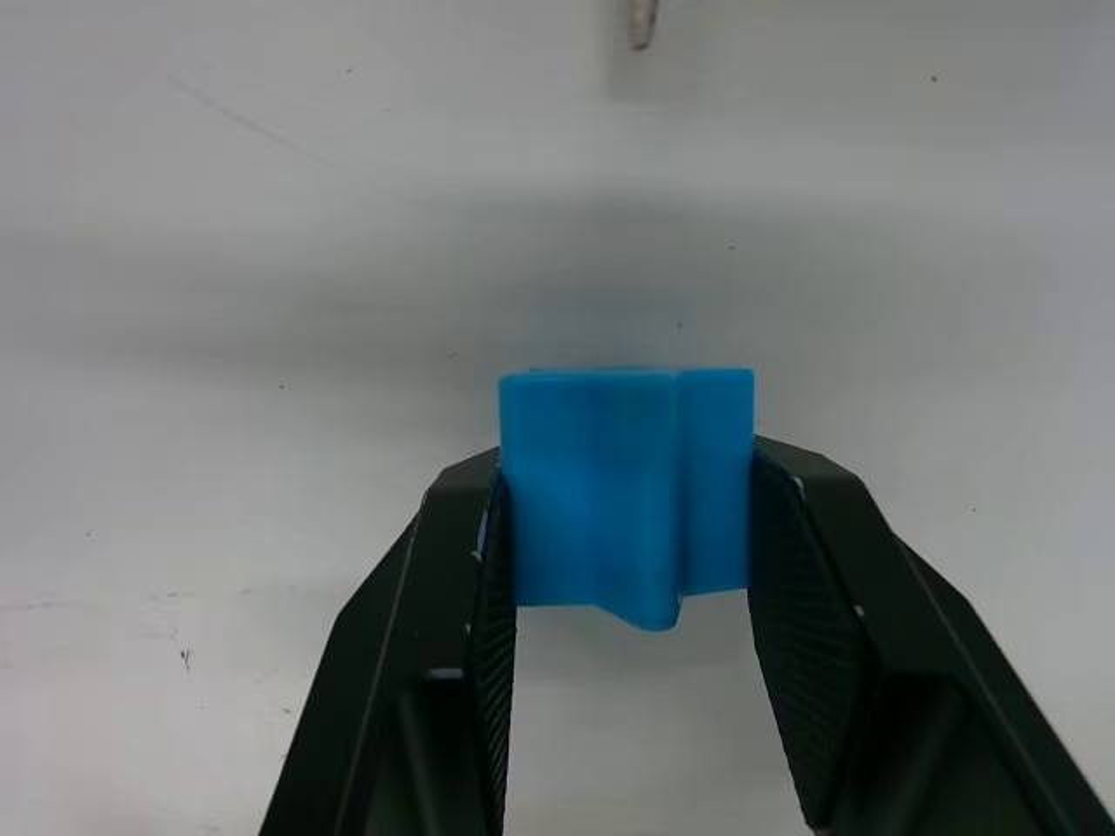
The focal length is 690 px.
Q1. How much is the width of the blue block in millimetres? A rough figure will do.
A1. Around 29mm, I'd say.

Q2. What's the distance to the blue block from the camera position in millimetres? A rough figure will do.
A2. The depth is 79mm.

